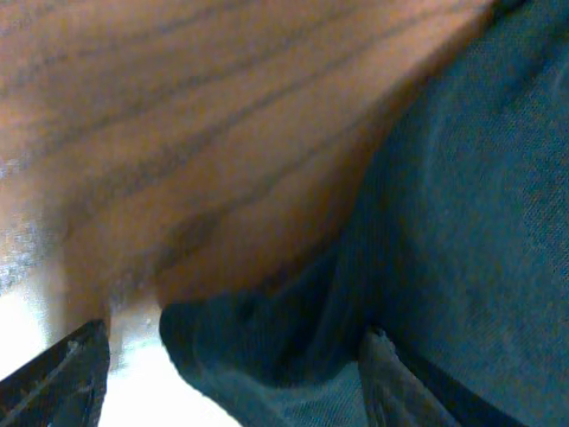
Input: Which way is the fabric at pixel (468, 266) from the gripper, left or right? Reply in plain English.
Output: Right, that's it.
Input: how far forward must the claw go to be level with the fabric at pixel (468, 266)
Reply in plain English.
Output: Looks like 2.0 centimetres.
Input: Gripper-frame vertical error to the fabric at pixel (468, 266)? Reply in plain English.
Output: 1.3 centimetres up.
